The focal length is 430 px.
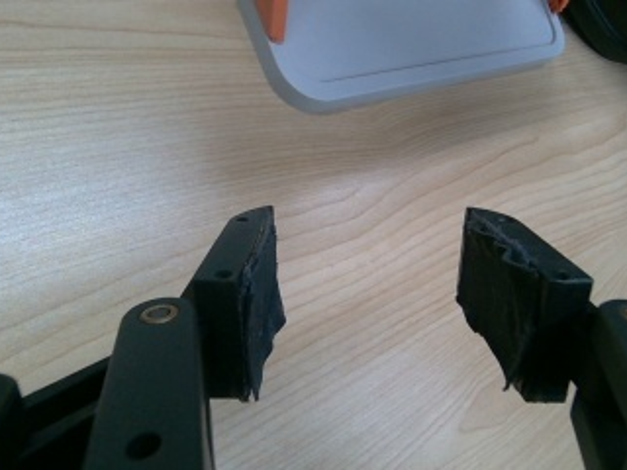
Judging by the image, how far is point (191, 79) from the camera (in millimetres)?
175

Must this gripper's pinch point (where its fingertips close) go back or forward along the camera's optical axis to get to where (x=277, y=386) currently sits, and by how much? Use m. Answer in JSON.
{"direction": "forward", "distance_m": 0.058}

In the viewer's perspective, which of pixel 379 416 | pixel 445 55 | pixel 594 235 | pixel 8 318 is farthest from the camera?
pixel 594 235

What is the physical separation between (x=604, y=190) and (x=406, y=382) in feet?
0.761

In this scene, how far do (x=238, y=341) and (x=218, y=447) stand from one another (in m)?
0.097

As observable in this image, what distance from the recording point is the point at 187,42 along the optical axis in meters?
0.176

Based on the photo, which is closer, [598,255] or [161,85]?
[161,85]

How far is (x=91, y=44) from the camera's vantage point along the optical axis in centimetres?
15.9

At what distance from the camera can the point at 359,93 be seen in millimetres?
203

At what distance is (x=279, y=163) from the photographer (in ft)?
0.613

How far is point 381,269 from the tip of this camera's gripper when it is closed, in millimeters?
94

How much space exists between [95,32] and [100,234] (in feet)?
0.250

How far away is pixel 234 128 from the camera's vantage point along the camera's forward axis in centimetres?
18.0

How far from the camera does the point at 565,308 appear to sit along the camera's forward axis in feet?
0.236

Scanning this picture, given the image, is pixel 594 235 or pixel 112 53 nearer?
pixel 112 53

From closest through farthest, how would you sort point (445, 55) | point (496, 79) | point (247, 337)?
1. point (247, 337)
2. point (445, 55)
3. point (496, 79)

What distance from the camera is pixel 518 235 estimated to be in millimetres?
87

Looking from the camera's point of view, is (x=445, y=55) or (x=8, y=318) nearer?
(x=8, y=318)

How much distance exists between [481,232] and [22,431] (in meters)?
0.089

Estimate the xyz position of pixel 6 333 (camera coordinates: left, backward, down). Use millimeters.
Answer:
(94, -132, 30)

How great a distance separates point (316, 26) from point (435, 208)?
0.357 feet

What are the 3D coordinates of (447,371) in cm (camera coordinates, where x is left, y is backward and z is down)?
(-6.7, -21.1, 6.8)

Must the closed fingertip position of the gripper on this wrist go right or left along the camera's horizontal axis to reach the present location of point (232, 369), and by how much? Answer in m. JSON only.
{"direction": "left", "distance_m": 0.029}

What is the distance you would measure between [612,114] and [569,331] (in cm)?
34.8

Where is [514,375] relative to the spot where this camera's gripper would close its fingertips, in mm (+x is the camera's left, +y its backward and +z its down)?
(-25, 31, 25)

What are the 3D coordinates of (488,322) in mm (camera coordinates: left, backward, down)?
(-38, -90, 19)

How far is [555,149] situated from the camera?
288 mm
